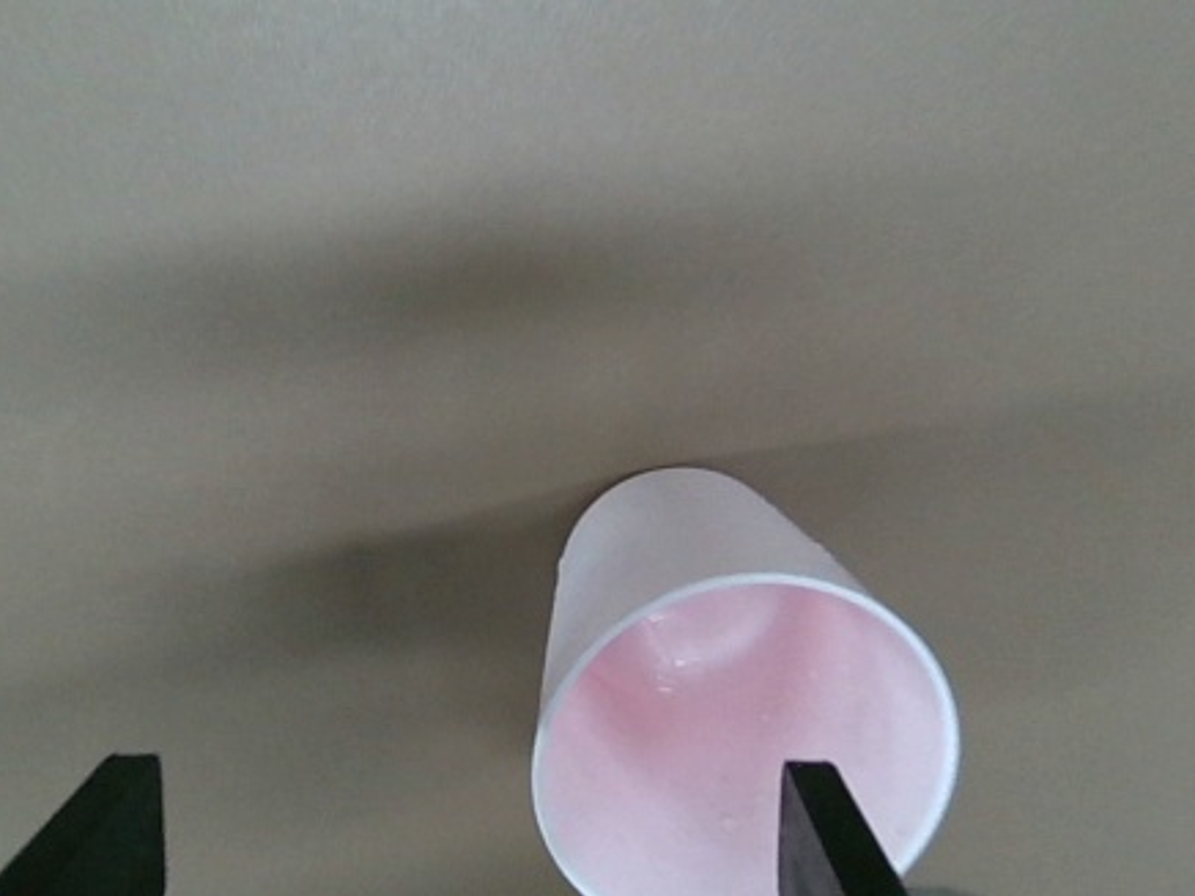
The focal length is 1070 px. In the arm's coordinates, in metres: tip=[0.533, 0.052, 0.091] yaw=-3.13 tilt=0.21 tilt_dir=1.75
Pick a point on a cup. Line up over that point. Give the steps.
Cup: pixel (719, 653)
Going straight down, the gripper lands at: (484, 520)
Gap right in the picture ≈ 0.057 m
Gap up in the picture ≈ -0.035 m
Picture right, in the arm's axes = (cos(yaw), sin(yaw)) = (cos(-3.13), sin(-3.13)) = (-1.000, -0.012)
Picture up, in the arm's axes = (-sin(yaw), cos(yaw)) = (0.012, -1.000)
Move = gap right × picture right + gap up × picture up = 0.057 × (-1.000, -0.012) + (-0.035) × (0.012, -1.000) = (-0.057, 0.034) m
Goal = tip + move = (0.533, 0.052) + (-0.057, 0.034) = (0.476, 0.086) m
Length of the move = √((-0.057)² + 0.034²) = 0.066 m
Lined up before moving (within 0.02 m)? 0.066 ≥ 0.02, so no
